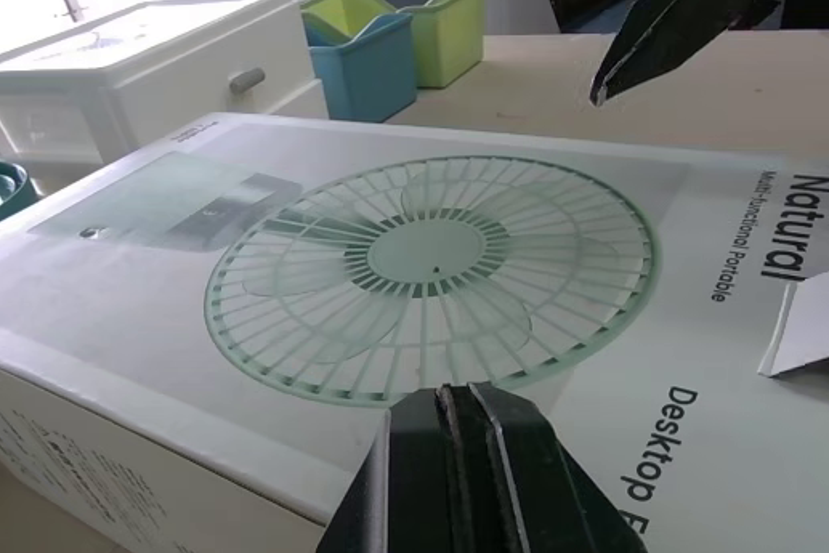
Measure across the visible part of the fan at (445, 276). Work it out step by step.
True size ≈ 10.3 cm
Edges: (207, 309), (653, 248)
Size in the image = √((653 - 207)² + (309 - 248)²) = 450 px
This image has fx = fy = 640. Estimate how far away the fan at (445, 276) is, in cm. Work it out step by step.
Depth = focal length · true size / size in the image = 640 · 10.3 / 450 = 14.6 cm
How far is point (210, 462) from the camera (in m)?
0.111
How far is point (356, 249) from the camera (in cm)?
15.8
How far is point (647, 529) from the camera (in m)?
0.089
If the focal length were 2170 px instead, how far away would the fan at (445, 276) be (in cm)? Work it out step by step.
Depth = focal length · true size / size in the image = 2170 · 10.3 / 450 = 49.7 cm
